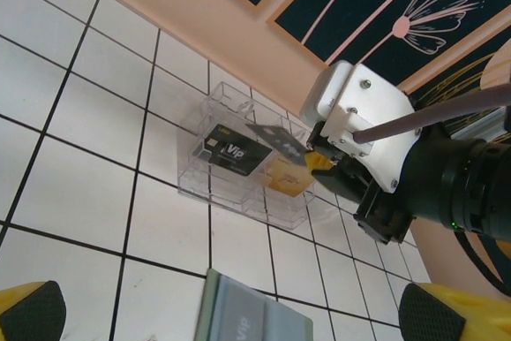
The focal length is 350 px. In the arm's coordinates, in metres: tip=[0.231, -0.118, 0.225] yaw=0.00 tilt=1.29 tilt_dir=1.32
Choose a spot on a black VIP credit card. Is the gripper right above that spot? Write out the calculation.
Black VIP credit card: pixel (235, 152)
Where the gripper would land: below the picture
Offset right in the picture ≈ 0.141 m
Offset up in the picture ≈ 0.268 m
Picture right, in the arm's axes = (cos(yaw), sin(yaw)) = (cos(0.00), sin(0.00)) = (1.000, 0.000)
Picture up, in the arm's axes = (-sin(yaw), cos(yaw)) = (0.000, 1.000)
Move = offset right * picture right + offset up * picture up = 0.141 * (1.000, 0.000) + 0.268 * (0.000, 1.000) = (0.141, 0.268) m
Target = tip + move = (0.231, -0.118) + (0.141, 0.268) = (0.372, 0.150) m
Length of the move = sqrt(0.141^2 + 0.268^2) = 0.303 m
Lined up (within 0.02 m)? 0.303 >= 0.02, so no
